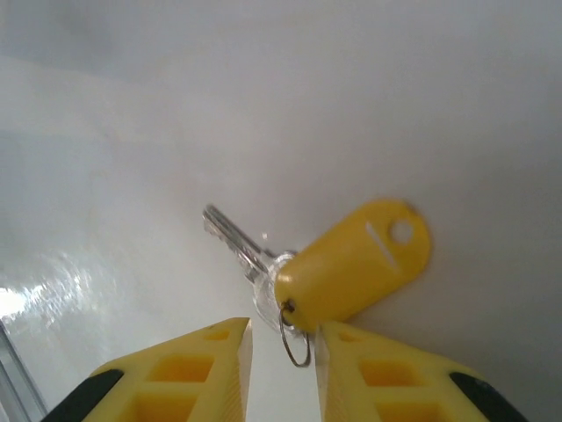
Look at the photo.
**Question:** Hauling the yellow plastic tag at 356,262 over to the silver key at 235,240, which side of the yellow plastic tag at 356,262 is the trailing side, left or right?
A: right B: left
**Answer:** A

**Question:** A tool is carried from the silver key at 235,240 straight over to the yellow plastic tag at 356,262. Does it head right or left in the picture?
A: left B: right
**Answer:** B

